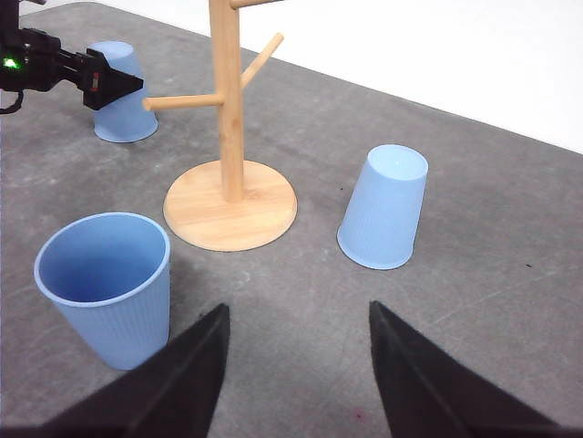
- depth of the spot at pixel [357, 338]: 36.7 centimetres.
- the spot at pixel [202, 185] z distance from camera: 48.0 centimetres.
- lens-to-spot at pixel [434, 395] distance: 7.8 centimetres.
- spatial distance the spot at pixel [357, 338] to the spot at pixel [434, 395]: 29.9 centimetres.
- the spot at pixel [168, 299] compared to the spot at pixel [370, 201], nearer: The spot at pixel [168, 299].
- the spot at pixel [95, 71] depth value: 46.5 centimetres.
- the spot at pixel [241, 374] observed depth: 33.5 centimetres.
